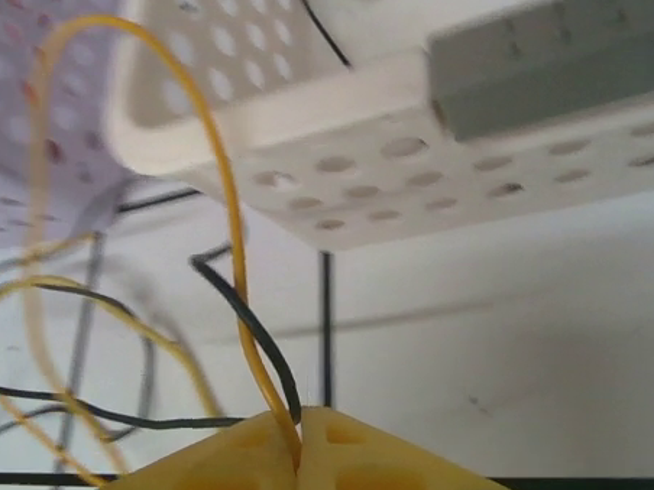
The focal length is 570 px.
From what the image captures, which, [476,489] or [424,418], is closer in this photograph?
[476,489]

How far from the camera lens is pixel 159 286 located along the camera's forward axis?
20.1 cm

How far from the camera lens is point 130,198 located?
22.4 centimetres

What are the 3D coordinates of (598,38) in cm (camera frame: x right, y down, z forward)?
(3.5, -2.7, 7.7)

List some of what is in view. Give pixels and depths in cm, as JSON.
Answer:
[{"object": "white basket", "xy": [329, 166], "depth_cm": 11.4}]

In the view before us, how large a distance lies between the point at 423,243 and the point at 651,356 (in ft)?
0.20

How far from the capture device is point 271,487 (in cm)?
6.7

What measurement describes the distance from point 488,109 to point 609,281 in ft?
0.25

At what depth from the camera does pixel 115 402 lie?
191 millimetres

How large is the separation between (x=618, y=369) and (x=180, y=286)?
5.27 inches

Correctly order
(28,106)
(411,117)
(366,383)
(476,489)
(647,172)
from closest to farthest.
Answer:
(476,489)
(411,117)
(647,172)
(366,383)
(28,106)

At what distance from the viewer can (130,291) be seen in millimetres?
207

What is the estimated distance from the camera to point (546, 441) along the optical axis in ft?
0.44

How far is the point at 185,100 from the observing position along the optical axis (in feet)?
0.42

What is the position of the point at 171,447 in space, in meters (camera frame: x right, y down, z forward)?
(-0.048, 0.063, 0.175)

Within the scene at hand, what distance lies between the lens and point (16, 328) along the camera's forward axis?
8.90 inches

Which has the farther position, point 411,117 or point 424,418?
point 424,418
